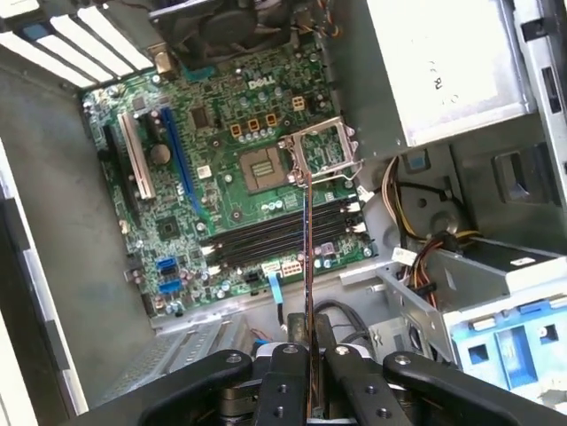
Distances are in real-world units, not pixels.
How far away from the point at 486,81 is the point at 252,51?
187mm

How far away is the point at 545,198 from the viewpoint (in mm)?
214

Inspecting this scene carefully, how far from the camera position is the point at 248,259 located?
356 mm

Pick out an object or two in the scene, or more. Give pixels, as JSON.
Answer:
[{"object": "ram", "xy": [306, 267]}]

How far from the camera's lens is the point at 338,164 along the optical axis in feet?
1.098

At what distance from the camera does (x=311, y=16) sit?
12.00 inches

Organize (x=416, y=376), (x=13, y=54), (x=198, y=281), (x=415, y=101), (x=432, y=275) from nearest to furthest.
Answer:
(x=416, y=376), (x=415, y=101), (x=13, y=54), (x=432, y=275), (x=198, y=281)

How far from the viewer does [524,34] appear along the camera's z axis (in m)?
0.200

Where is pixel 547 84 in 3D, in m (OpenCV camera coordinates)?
(0.153, -0.077, 0.201)

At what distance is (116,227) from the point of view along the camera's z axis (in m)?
0.360

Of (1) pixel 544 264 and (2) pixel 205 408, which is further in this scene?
(1) pixel 544 264

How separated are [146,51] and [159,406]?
320 millimetres

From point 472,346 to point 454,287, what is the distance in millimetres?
99

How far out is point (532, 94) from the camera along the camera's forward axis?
8.16 inches

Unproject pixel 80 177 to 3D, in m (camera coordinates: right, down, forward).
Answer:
(-0.190, -0.037, 0.323)

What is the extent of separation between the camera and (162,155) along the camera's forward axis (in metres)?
0.351

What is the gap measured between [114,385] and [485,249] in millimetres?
314

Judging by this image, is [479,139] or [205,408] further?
[479,139]
